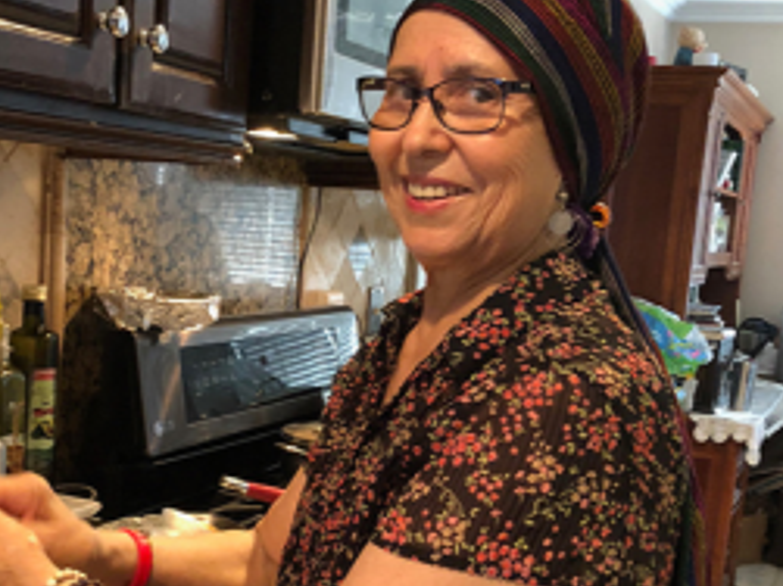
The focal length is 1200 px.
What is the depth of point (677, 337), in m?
3.809
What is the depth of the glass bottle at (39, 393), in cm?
203.1
